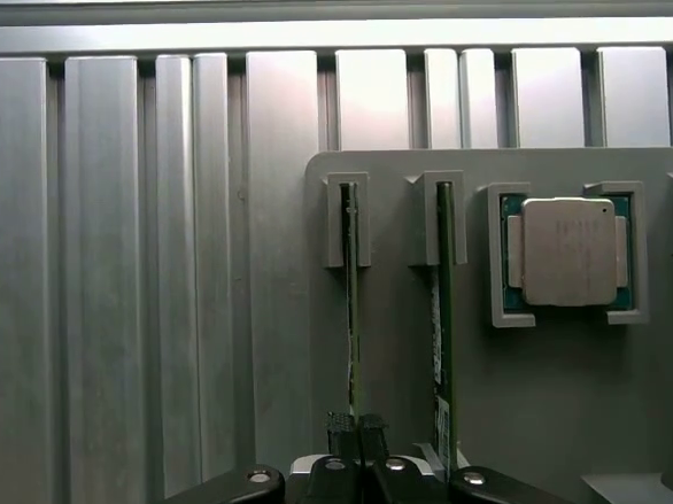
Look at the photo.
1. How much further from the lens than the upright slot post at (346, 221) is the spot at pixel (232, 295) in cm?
Roughly 2.7 cm
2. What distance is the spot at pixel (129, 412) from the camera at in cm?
Roughly 19.1 cm
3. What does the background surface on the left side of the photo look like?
It is a silver metal surface with long, parallel ridges and grooves.
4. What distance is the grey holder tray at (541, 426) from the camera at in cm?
Roughly 18.9 cm
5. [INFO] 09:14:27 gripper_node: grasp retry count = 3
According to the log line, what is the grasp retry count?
The grasp retry count is 3.
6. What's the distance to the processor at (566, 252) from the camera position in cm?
Roughly 17.8 cm
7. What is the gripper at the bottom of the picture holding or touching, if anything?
Its fingertips appear to be at the lower end of a thin green circuit board, though it's hard to tell whether they are gripping it.
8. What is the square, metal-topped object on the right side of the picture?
A computer processor (CPU)
